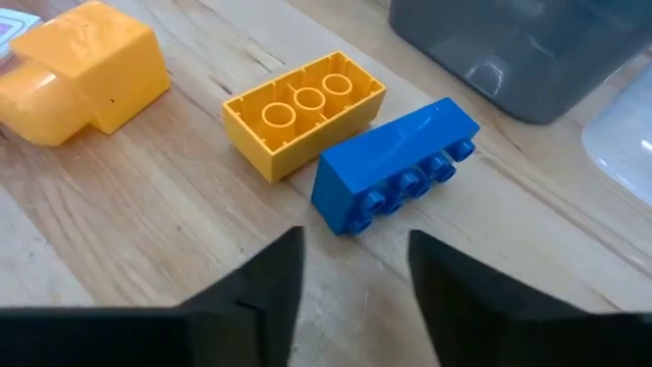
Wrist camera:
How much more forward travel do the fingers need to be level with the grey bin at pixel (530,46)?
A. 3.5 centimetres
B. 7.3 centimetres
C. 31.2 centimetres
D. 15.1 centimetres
B
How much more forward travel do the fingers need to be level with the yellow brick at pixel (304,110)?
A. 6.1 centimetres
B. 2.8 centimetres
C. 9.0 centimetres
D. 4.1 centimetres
D
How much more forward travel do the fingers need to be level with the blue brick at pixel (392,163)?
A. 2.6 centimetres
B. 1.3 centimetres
B
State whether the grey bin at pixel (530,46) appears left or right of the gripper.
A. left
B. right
B
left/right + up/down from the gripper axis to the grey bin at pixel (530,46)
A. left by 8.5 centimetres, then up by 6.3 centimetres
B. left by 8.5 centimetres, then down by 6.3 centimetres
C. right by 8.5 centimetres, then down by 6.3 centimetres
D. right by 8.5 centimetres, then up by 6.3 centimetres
D
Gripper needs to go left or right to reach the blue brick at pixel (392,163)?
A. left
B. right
B
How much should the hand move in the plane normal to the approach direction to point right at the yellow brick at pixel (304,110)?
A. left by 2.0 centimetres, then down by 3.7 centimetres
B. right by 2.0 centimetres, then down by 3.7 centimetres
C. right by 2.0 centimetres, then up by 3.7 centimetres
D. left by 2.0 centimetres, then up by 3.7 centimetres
D
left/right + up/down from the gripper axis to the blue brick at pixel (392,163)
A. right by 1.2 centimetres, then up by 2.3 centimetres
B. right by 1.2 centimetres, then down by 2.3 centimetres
A
